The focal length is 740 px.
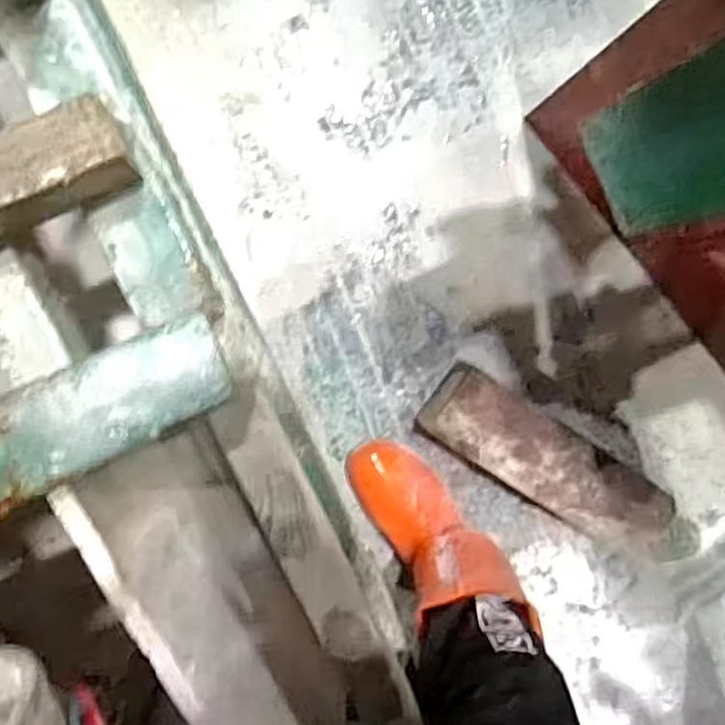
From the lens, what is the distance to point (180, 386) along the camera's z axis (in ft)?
1.190

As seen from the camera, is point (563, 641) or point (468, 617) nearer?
point (468, 617)

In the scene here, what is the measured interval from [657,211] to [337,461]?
0.578 meters

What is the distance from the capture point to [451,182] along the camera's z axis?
83.9cm

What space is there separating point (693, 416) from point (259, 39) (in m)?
0.665

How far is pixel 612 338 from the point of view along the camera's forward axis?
881 millimetres

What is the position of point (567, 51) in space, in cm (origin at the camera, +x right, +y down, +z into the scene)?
(23.0, -34.9, 83.4)

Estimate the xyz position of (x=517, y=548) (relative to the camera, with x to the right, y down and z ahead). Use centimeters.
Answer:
(18.4, 22.0, 89.1)

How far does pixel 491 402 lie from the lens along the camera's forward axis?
0.780 meters

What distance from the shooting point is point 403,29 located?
81.8 cm

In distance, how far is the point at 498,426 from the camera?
0.786m

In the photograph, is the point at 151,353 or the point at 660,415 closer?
the point at 151,353

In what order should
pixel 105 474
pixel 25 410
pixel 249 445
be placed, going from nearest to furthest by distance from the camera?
pixel 25 410
pixel 105 474
pixel 249 445

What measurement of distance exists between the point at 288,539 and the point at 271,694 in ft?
0.330

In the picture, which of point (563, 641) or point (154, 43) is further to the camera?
point (563, 641)

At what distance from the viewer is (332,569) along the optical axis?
0.512m

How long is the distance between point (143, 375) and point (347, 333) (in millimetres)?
496

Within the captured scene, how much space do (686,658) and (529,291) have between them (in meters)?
0.491

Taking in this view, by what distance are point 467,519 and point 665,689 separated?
330 millimetres

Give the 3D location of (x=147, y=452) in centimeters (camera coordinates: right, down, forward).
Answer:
(-15.5, 6.5, 53.4)

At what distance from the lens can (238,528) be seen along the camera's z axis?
1.982 ft

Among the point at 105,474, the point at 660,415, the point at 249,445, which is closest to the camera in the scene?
the point at 105,474

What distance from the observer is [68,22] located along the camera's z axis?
0.436 meters
